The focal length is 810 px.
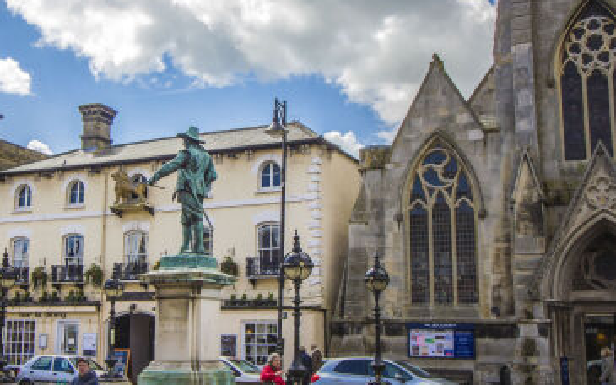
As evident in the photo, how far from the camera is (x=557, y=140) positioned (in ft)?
89.7

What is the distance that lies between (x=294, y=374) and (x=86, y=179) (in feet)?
76.9

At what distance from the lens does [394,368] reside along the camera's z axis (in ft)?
68.9

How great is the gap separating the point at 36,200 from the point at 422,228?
1751 cm

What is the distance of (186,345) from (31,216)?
958 inches

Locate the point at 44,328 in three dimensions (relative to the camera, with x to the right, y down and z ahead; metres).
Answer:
(-11.14, 5.76, 33.42)

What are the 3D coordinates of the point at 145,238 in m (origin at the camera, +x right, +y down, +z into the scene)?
(-6.69, 1.92, 32.93)

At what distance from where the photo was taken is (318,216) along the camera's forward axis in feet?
99.1

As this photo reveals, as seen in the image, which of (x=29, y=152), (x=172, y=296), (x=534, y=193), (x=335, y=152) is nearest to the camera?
(x=172, y=296)

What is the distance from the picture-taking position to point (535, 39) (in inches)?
1102

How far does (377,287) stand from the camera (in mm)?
16434

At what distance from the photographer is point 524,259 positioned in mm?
25480

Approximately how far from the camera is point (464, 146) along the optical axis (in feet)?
91.8

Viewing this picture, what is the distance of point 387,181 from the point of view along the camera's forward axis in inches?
1133

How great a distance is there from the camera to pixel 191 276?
1329 cm

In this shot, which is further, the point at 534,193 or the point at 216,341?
the point at 534,193

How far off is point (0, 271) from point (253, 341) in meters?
15.6

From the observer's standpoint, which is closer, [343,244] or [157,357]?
[157,357]

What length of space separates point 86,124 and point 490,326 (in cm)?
2172

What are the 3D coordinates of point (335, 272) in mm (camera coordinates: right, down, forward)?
(1008, 3063, 30992)

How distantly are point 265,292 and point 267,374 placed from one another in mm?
11377

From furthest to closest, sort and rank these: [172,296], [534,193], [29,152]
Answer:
[29,152], [534,193], [172,296]

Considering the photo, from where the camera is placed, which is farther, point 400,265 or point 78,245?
point 78,245
